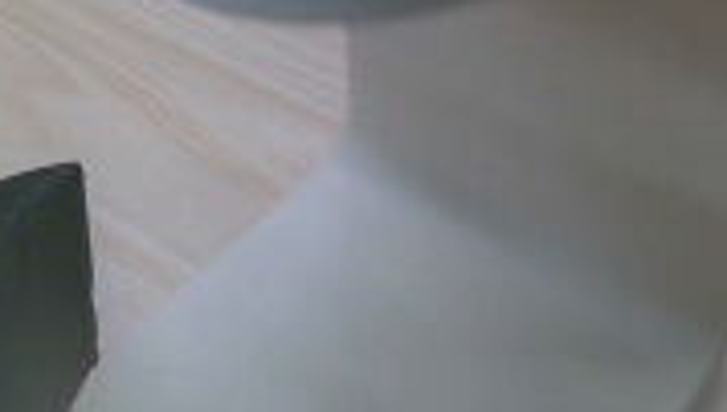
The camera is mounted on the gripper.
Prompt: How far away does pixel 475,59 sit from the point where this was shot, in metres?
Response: 0.183m

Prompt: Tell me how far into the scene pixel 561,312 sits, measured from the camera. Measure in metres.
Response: 0.196m

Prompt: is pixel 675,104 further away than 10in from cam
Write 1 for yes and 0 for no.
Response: 0

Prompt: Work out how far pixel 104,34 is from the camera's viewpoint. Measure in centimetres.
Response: 28.5cm

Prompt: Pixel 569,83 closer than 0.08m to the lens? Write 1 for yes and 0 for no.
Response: 0

